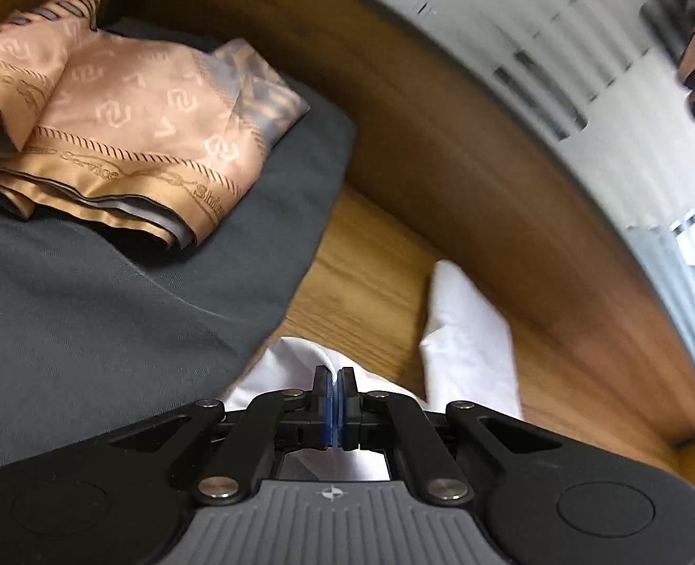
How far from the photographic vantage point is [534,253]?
306mm

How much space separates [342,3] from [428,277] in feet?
0.68

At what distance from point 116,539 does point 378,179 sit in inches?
11.05

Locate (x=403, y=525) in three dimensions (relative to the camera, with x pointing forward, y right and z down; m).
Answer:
(0.052, 0.009, 0.038)

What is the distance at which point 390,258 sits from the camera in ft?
0.93

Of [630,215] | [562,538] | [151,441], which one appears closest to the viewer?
[562,538]

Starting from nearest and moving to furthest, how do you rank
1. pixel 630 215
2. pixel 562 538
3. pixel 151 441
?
pixel 562 538
pixel 151 441
pixel 630 215

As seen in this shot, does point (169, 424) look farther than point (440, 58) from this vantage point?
No

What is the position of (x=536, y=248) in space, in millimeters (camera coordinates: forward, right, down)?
(302, 159, -29)

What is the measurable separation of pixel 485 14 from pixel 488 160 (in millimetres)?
107

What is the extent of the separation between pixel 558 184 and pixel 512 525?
275mm

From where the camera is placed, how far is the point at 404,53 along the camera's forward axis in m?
0.22

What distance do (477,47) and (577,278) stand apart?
22.2 centimetres

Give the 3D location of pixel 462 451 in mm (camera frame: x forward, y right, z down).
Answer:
(80, 26, 38)

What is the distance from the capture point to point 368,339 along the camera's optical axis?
0.760 ft

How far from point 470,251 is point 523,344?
111mm

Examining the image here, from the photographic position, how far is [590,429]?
14.34 inches

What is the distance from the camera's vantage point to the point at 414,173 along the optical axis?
282 mm

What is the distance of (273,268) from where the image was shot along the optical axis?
16.6cm

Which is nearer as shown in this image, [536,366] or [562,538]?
[562,538]

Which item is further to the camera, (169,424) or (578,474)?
(169,424)

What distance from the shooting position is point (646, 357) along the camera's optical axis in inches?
14.93

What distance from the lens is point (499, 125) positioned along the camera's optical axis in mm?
243
